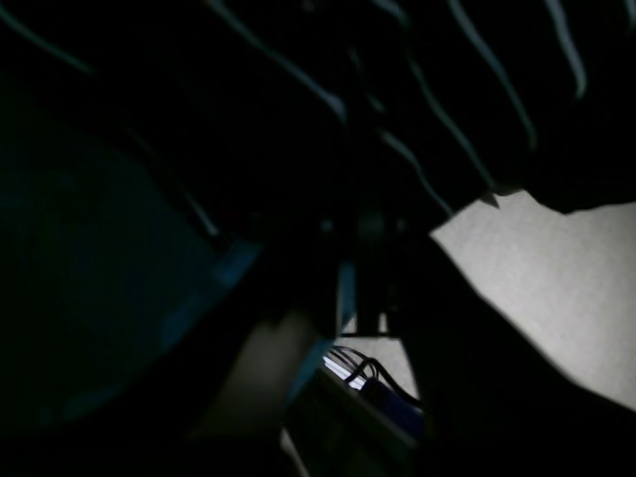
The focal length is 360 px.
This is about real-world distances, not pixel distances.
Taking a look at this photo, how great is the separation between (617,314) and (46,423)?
63.46 inches

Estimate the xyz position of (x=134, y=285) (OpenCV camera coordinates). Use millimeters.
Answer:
(-64, 17, 137)

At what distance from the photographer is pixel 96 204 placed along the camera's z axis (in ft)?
0.45

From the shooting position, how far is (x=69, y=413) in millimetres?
130

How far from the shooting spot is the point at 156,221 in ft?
0.46

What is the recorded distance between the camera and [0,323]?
0.13 metres

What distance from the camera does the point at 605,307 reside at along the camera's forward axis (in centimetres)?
117.7

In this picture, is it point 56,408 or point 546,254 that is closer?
point 56,408

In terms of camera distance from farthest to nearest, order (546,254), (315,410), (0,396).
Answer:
(546,254) > (315,410) > (0,396)

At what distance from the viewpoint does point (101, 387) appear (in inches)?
5.22

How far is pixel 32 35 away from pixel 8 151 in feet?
0.13

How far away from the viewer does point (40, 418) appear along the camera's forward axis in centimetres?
12.8

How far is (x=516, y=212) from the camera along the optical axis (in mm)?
1102

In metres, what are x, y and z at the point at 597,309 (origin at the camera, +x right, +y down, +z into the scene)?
(1.000, 0.256, 1.166)

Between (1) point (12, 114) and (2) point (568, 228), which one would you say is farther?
(2) point (568, 228)

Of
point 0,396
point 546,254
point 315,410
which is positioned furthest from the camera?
point 546,254

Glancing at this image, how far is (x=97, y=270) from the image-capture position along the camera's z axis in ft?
0.44

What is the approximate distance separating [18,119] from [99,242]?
0.05m

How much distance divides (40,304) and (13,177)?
43 mm

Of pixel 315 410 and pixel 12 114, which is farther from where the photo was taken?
pixel 315 410

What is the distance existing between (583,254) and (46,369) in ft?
4.80

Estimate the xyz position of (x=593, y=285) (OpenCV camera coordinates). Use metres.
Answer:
(0.988, 0.170, 1.169)

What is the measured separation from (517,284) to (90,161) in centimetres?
121.1
